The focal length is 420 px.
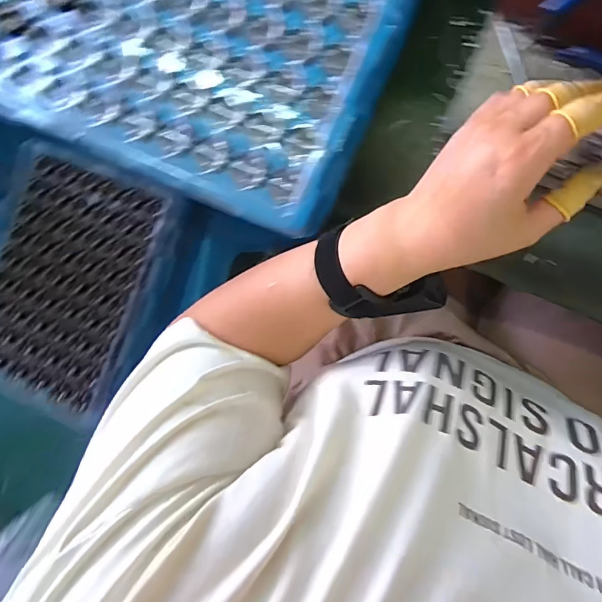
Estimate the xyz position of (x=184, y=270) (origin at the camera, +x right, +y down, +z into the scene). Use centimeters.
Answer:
(-18.2, -6.0, 74.0)

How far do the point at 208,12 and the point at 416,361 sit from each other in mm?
351

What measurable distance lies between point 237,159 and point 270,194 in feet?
0.151

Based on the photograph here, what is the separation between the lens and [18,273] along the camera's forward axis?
0.748m

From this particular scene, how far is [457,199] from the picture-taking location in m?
0.216

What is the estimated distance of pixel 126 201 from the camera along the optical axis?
2.204ft

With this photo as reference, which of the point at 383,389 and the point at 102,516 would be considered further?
the point at 383,389

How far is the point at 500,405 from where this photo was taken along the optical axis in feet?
0.924

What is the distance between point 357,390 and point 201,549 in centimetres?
12.3

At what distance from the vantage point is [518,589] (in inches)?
8.05

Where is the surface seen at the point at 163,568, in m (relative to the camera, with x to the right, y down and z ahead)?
(-0.049, 0.101, 0.194)

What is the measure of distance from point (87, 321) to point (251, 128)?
0.481 m

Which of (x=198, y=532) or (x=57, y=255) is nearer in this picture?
(x=198, y=532)

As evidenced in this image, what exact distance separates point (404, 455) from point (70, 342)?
0.629m

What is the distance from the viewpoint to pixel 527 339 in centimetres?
49.6

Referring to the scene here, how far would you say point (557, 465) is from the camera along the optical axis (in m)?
0.257

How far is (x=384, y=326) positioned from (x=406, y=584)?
342 millimetres

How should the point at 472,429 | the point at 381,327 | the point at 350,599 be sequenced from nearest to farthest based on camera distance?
1. the point at 350,599
2. the point at 472,429
3. the point at 381,327

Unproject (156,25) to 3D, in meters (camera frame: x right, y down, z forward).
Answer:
(-0.127, -0.252, 0.376)

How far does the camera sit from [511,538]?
0.222 metres

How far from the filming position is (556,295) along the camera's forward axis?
1.095 feet

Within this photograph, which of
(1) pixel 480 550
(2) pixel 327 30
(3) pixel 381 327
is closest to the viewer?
(1) pixel 480 550

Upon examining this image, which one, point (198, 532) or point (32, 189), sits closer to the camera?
point (198, 532)
